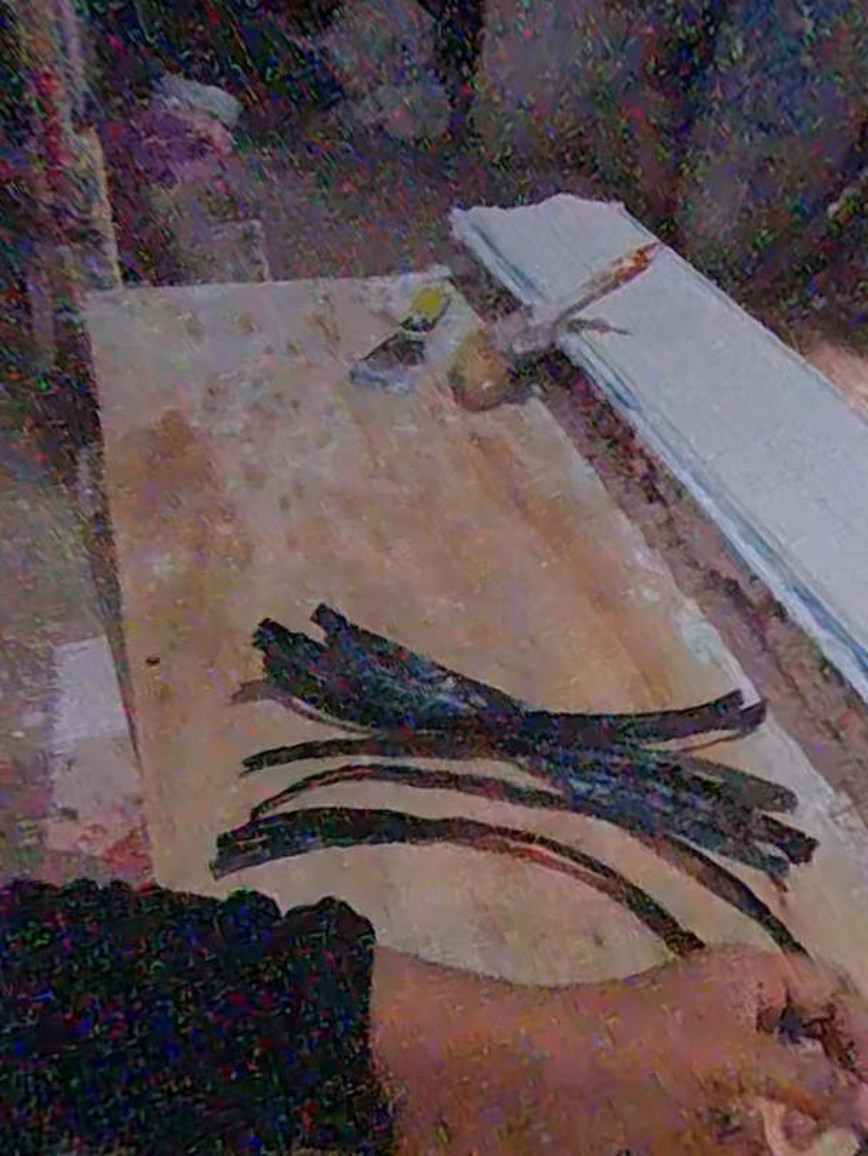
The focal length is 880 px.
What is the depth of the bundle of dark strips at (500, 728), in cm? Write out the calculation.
Endpoints: (252, 643), (790, 792)
Actual span: about 32.9 cm
Span in pixels = sqrt((790 - 252)^2 + (792 - 643)^2) = 558 px
Depth = focal length * actual span / span in pixels = 880 * 32.9 / 558 = 51.9 cm
